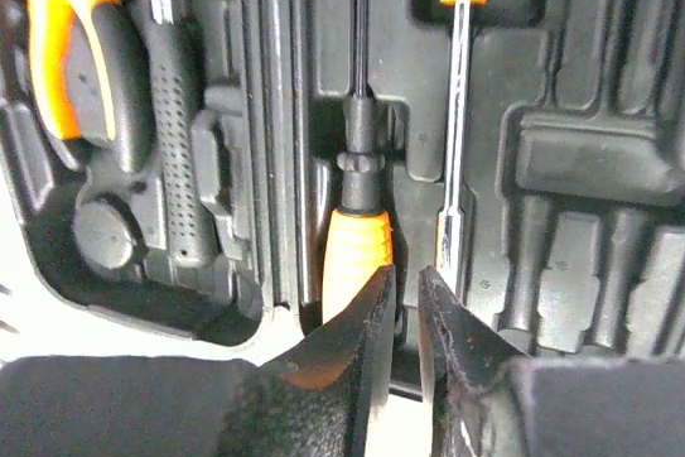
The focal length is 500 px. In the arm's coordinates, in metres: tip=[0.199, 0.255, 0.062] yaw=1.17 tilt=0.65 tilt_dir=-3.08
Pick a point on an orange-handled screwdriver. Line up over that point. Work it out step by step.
Orange-handled screwdriver: pixel (357, 248)
Going straight down, the gripper lands at: (433, 245)
Error right in the picture ≈ -0.025 m
Error up in the picture ≈ 0.000 m
Picture right, in the arm's axes = (cos(yaw), sin(yaw)) = (cos(1.17), sin(1.17)) = (0.390, 0.921)
Picture up, in the arm's axes = (-sin(yaw), cos(yaw)) = (-0.921, 0.390)
Move = error right * picture right + error up * picture up = -0.025 * (0.390, 0.921) + 0.000 * (-0.921, 0.390) = (-0.010, -0.023) m
Goal = tip + move = (0.199, 0.255) + (-0.010, -0.023) = (0.189, 0.232) m
Distance to move = sqrt((-0.010)^2 + (-0.023)^2) = 0.025 m
Already lined up (within 0.02 m)? 0.025 >= 0.02, so no
